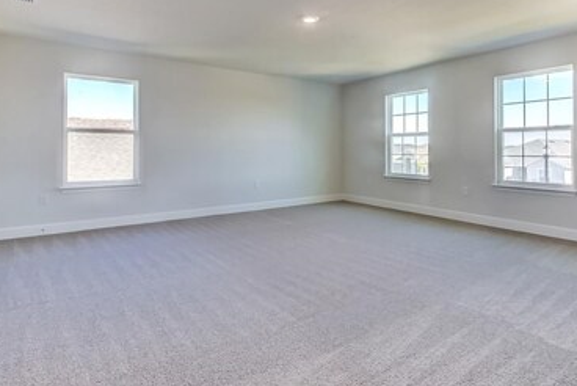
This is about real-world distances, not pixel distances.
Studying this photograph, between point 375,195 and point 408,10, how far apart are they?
13.5 ft

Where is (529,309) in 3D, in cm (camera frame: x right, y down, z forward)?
(161, 75, 270)

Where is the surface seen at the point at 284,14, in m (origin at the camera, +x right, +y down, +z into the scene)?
(-0.03, -1.73, 3.57)

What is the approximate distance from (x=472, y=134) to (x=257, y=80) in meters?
3.50

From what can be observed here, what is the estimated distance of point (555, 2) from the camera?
10.6 feet

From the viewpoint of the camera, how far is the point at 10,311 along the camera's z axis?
273cm

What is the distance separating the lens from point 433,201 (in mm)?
6046

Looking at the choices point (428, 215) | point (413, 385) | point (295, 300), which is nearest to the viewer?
point (413, 385)

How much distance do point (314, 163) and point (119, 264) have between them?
175 inches

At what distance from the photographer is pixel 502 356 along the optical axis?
7.04 ft

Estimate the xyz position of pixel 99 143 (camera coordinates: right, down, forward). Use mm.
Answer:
(-2495, -687, 5137)

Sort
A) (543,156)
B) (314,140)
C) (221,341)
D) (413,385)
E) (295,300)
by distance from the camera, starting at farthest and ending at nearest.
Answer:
(314,140) → (543,156) → (295,300) → (221,341) → (413,385)

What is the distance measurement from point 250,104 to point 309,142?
1462 mm

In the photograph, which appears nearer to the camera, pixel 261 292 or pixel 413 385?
pixel 413 385

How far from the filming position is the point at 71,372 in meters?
2.04

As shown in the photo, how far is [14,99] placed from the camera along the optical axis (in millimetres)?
4470

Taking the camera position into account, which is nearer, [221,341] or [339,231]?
[221,341]

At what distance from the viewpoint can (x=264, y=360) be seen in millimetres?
2126

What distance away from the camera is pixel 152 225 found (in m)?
5.48

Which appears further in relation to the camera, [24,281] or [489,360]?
[24,281]

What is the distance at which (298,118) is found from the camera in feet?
23.5

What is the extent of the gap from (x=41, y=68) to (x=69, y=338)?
12.0 feet

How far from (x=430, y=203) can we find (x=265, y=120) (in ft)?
9.96
